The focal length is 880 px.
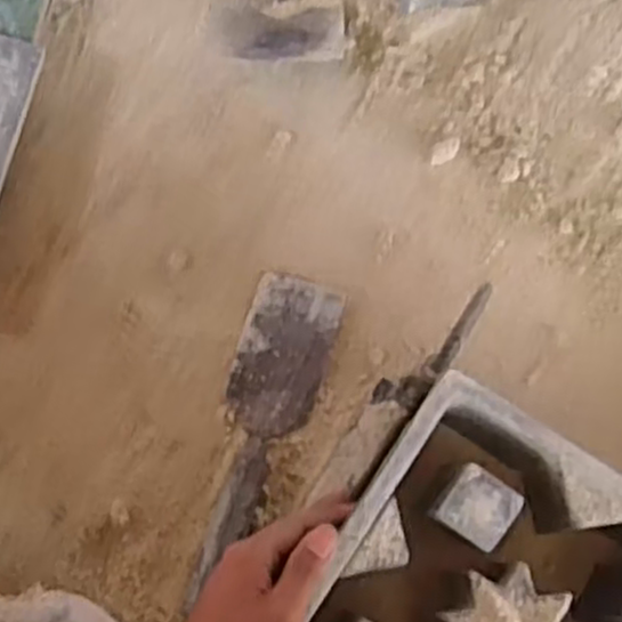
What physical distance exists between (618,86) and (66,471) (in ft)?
1.731

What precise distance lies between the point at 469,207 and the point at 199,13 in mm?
293

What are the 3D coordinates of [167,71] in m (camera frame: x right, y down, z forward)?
(-0.127, -0.208, 0.762)

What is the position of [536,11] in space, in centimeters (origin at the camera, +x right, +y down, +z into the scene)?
(18.4, -24.8, 77.1)

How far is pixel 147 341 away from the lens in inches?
26.98

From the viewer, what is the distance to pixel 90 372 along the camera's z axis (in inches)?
26.59

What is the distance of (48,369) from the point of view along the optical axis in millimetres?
672

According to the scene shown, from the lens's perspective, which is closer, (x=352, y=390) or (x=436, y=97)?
(x=352, y=390)

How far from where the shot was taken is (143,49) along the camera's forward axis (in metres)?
0.767

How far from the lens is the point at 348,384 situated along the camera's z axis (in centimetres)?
68.6

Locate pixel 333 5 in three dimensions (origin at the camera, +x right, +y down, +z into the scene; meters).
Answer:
(0.016, -0.262, 0.774)

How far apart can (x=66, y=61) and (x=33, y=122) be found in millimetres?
66

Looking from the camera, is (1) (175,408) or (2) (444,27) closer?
(1) (175,408)

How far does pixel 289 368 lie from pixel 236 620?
246 millimetres

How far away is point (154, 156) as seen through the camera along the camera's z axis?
73.5 centimetres

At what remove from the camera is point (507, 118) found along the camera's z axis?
2.482ft

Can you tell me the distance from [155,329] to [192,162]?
14.8 cm

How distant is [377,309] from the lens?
2.326 feet

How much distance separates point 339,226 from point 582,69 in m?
0.229

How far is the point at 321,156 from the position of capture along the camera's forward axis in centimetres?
74.7
